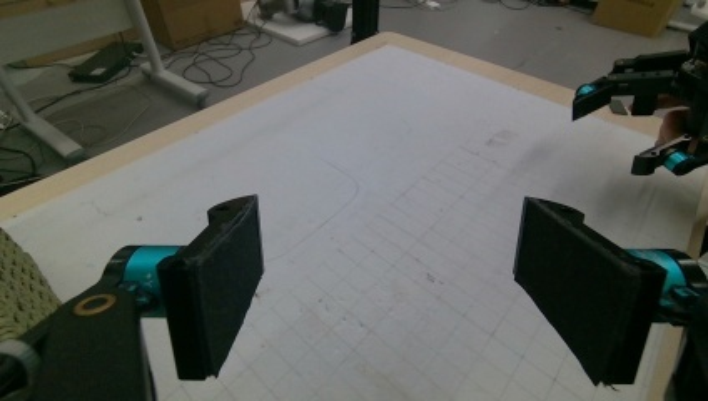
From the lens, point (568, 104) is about 0.55 m away.
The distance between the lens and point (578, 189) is 0.40 m.
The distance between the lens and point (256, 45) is 2.21 m.
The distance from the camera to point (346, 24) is 2.38 m.
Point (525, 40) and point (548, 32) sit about 0.28 m from each other.
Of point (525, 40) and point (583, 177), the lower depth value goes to point (583, 177).
